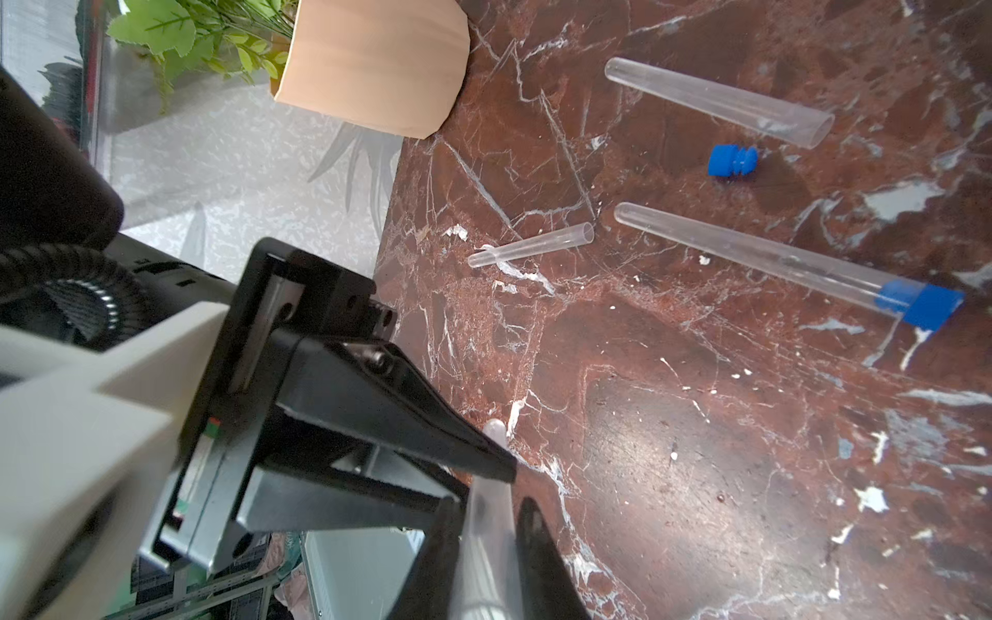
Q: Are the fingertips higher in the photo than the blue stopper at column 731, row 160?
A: No.
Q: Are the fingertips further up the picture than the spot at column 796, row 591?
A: Yes.
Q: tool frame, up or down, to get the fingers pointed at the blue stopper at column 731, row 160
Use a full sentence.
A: In the gripper's own frame, pointing straight at the blue stopper at column 731, row 160 requires the gripper to move up.
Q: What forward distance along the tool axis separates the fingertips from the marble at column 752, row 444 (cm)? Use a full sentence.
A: In the gripper's forward direction, the gap from the tips to the marble at column 752, row 444 measures 7.7 cm.
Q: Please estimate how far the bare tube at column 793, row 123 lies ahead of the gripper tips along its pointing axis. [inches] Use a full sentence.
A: The approach depth from the fingertips to the bare tube at column 793, row 123 is about 5.6 in.
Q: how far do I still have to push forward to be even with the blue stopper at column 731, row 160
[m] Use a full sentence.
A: The along-axis distance from the fingertips to the blue stopper at column 731, row 160 works out to 0.147 m.
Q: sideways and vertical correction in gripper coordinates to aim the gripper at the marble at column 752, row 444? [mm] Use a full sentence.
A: Aligning the claw with the marble at column 752, row 444 in the gripper frame takes 144 mm to the right and 56 mm down.
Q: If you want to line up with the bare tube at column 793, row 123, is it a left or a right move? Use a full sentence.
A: To center on the bare tube at column 793, row 123, the arm must translate right.
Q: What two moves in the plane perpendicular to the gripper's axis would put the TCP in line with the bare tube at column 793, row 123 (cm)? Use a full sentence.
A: The sideways and vertical offset from the gripper's axis to the bare tube at column 793, row 123 is 16.0 cm to the right and 8.9 cm up.
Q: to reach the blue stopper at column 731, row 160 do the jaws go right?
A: yes
